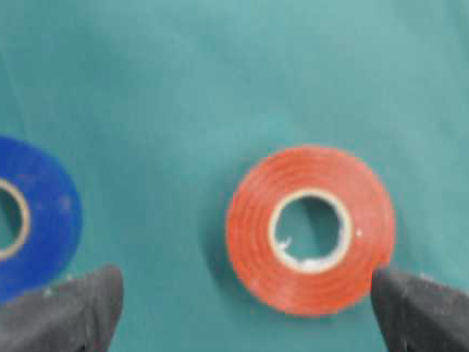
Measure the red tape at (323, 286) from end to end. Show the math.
Physical size ≈ 7.6 cm
Edge pixels: (310, 146), (310, 316)
Apparent size = 316 - 146 = 170 px
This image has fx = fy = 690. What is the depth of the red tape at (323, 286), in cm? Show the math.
Distance = focal length * physical size / apparent size = 690 * 7.6 / 170 = 30.8 cm
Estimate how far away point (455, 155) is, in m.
0.325
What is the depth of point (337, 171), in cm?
30.8
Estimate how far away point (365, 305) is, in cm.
33.0
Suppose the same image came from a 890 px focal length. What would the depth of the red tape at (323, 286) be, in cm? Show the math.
Distance = focal length * physical size / apparent size = 890 * 7.6 / 170 = 39.8 cm
